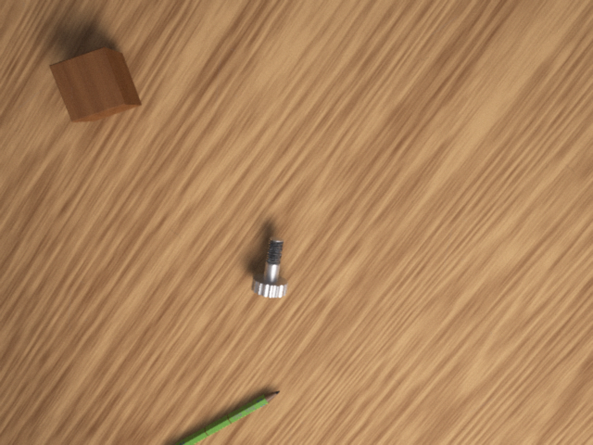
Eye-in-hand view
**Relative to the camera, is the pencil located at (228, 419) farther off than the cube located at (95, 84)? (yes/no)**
Yes.

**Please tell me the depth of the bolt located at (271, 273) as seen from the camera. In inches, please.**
13.0

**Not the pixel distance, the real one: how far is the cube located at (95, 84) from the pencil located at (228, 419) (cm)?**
24.2

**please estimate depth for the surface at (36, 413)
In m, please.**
0.370

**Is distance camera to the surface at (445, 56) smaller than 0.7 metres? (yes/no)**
Yes.

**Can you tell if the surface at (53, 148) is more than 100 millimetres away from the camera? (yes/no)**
Yes.

